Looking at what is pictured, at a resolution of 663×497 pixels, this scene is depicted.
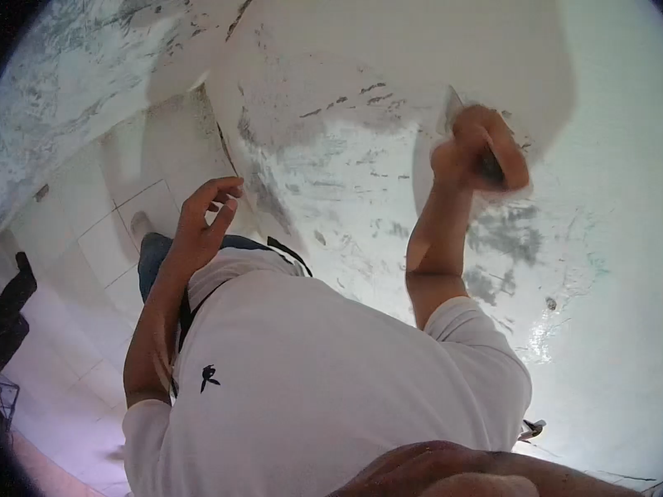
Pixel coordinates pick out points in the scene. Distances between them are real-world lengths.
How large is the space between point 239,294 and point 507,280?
0.448 m

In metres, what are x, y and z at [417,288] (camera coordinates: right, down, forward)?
(0.142, 0.066, 0.400)

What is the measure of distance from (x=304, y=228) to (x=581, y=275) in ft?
2.745

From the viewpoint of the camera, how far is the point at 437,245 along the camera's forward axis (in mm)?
346

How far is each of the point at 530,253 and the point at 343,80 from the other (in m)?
0.474

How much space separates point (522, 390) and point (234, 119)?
1.162 meters

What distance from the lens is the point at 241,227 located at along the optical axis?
4.578 ft

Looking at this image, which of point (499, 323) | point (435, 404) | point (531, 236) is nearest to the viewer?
point (435, 404)

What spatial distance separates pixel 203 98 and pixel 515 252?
140.1cm

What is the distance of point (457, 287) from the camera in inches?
14.37

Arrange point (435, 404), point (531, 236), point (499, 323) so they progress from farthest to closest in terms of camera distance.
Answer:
point (499, 323) → point (531, 236) → point (435, 404)

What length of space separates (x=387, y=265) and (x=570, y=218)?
18.55 inches

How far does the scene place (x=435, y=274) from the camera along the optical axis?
0.389 metres

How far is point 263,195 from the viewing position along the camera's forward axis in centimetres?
107.1

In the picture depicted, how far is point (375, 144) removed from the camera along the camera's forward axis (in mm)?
473

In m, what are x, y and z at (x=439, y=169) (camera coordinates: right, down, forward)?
(0.101, -0.075, 0.217)

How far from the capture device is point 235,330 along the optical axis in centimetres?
25.1

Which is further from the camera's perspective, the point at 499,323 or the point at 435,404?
the point at 499,323

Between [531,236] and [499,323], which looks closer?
[531,236]

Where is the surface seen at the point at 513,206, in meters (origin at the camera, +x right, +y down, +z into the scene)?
(0.283, -0.067, 0.322)

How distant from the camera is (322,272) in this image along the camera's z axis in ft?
3.288

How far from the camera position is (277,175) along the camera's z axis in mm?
873
